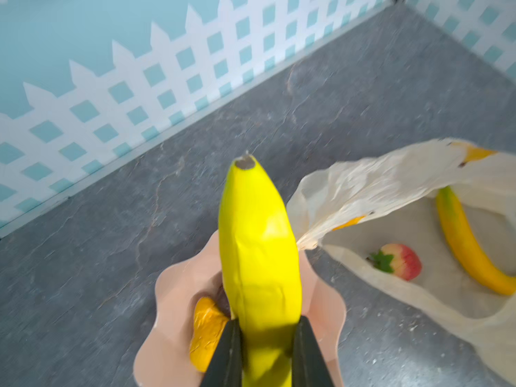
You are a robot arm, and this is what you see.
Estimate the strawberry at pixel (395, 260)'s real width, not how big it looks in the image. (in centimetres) Something like 4 centimetres.
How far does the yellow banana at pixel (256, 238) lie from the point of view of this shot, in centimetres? It's 7 centimetres away.
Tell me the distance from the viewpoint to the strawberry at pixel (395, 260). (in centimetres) About 33 centimetres.
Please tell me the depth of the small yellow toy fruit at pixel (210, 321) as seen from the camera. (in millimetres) Around 295 millimetres.
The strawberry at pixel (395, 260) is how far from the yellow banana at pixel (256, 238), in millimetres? Somewhere around 322 millimetres.
